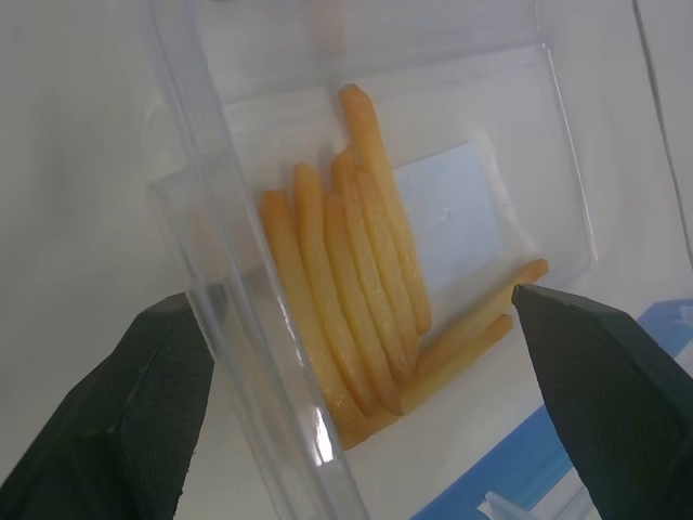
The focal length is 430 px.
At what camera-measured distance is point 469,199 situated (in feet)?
0.596

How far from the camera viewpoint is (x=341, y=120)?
148 millimetres

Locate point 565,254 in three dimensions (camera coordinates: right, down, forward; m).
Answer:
(0.097, -0.003, 0.187)

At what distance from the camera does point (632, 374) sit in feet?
0.212

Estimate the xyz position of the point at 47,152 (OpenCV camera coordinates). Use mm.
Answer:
(-72, -26, 101)

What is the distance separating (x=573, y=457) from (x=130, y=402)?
3.50 inches

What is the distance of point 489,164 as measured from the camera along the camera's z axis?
0.540ft

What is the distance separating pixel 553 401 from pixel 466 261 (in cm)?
8.0

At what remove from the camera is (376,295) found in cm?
12.0

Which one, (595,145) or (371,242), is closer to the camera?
(371,242)

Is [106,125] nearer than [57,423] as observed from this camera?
No

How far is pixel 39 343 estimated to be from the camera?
0.099 meters

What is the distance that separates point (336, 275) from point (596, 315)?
0.060m

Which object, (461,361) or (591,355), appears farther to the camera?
(461,361)

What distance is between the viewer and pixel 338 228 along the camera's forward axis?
0.130 metres

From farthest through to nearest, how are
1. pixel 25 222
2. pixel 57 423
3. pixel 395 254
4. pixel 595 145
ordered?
pixel 595 145 → pixel 395 254 → pixel 25 222 → pixel 57 423

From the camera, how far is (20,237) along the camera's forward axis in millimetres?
97

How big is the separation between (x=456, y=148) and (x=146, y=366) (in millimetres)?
128

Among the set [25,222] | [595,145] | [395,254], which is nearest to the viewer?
[25,222]

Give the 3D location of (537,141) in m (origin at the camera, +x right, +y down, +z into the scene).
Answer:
(0.082, -0.052, 0.182)

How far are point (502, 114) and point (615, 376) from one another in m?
0.131

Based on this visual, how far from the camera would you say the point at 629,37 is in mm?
220

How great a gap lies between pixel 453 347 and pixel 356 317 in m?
0.052
